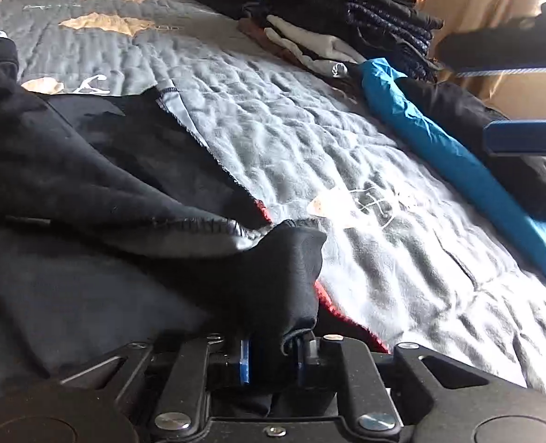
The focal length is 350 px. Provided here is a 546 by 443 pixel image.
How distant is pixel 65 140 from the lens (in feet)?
0.51

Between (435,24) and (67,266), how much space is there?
768 mm

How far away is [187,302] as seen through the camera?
0.14 metres

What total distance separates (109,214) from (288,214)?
145 millimetres

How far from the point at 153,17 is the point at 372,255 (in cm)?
79.0

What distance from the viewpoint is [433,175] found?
1.364 ft

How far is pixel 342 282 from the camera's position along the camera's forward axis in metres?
0.22

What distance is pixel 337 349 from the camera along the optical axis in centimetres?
9.6

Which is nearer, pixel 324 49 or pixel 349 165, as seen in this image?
pixel 349 165

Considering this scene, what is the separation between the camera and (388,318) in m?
0.21

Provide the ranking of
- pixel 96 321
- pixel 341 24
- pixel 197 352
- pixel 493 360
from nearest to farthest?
pixel 197 352
pixel 96 321
pixel 493 360
pixel 341 24

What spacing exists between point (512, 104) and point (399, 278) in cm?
127.4

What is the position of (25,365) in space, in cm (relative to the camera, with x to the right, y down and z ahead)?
(-9.4, 5.3, 9.8)

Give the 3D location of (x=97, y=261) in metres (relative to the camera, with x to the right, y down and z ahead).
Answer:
(-0.079, 0.017, 0.143)

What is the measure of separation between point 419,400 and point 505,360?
19.6 cm

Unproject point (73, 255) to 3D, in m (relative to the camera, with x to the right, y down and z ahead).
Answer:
(-0.091, 0.015, 0.140)

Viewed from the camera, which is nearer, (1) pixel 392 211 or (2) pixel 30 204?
(2) pixel 30 204

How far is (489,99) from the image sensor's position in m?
1.12

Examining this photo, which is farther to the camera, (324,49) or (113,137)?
(324,49)

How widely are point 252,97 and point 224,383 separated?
15.25 inches

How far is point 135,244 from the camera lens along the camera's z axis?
148 mm

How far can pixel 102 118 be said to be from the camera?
0.25 meters

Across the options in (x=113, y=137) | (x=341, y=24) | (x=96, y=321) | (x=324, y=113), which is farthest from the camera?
(x=341, y=24)
